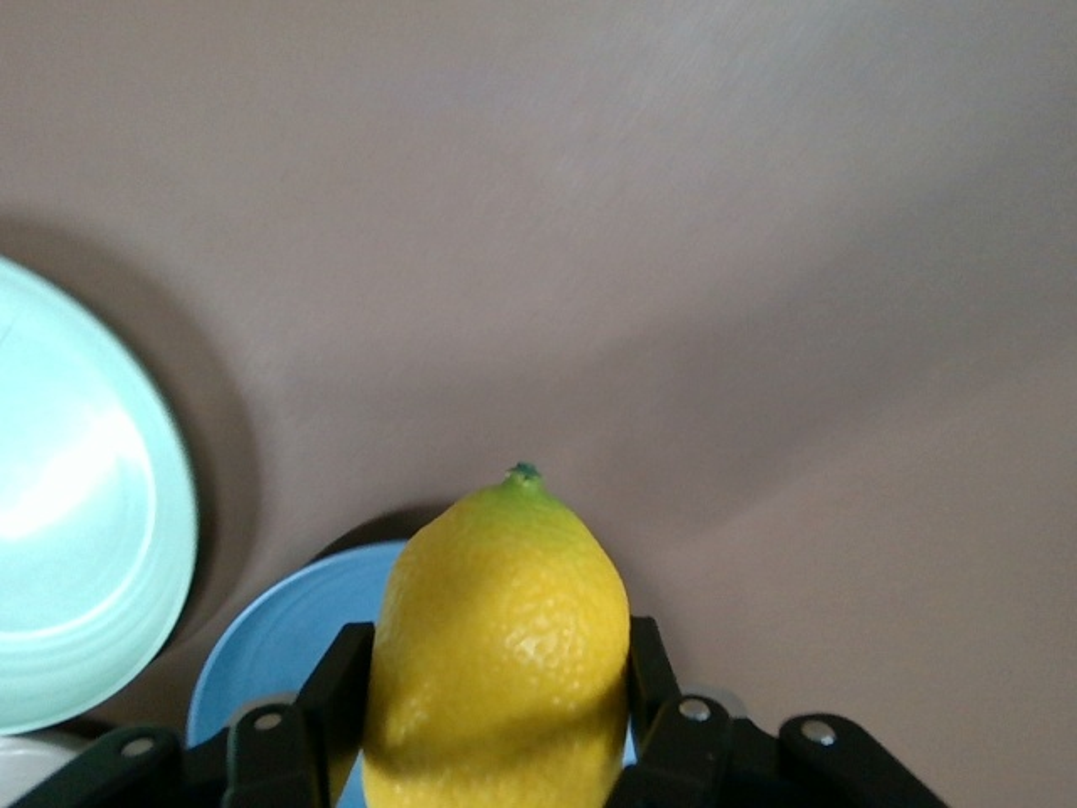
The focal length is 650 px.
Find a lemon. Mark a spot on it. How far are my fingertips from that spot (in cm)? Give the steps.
Where the fingertips would meet: at (499, 643), depth ≈ 16.4 cm
Lemon: at (498, 699), depth ≈ 12.1 cm
Forward = object depth − fingertip depth = 12.1 − 16.4 = -4.3 cm
Right of the fingertips ≈ 0.3 cm
Down from the fingertips ≈ -0.5 cm
Total distance = √(forward² + right² + down²) = √((-4.3)² + 0.3² + (-0.5)²) = 4.3 cm
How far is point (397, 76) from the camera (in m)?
0.229
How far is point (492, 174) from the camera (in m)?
0.236
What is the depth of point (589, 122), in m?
0.233
